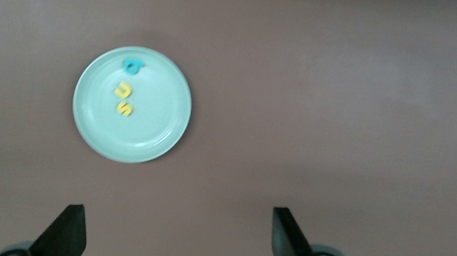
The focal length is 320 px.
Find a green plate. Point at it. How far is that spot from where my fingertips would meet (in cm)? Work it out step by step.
Where the fingertips would meet: pixel (181, 213), depth: about 16.4 cm
Green plate: pixel (139, 137), depth: about 56.8 cm
Ahead = object depth - fingertip depth = 56.8 - 16.4 = 40.4 cm
Right of the fingertips: about -10.2 cm
Down from the fingertips: about 1.1 cm
Distance = sqrt(ahead^2 + right^2 + down^2) = sqrt(40.4^2 + (-10.2)^2 + 1.1^2) = 41.7 cm
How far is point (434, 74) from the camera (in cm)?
59.8
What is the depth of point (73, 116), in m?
0.567
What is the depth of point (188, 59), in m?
0.571
